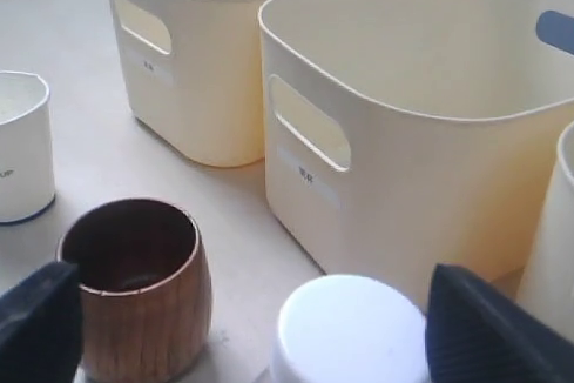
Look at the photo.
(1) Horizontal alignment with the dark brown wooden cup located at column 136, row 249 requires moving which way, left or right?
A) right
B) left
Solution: B)
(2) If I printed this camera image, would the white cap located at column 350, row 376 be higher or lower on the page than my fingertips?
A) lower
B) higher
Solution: A)
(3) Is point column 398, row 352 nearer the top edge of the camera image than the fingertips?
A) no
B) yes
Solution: A)
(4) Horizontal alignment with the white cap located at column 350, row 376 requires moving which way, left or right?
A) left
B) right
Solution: B)
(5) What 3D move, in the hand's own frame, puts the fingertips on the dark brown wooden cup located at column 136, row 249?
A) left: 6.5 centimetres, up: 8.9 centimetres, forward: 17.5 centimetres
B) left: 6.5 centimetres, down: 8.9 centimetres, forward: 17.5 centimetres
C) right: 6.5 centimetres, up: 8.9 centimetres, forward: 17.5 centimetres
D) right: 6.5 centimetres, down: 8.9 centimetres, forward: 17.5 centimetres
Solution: B)
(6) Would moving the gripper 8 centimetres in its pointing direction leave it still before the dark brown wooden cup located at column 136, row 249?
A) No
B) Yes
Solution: B)
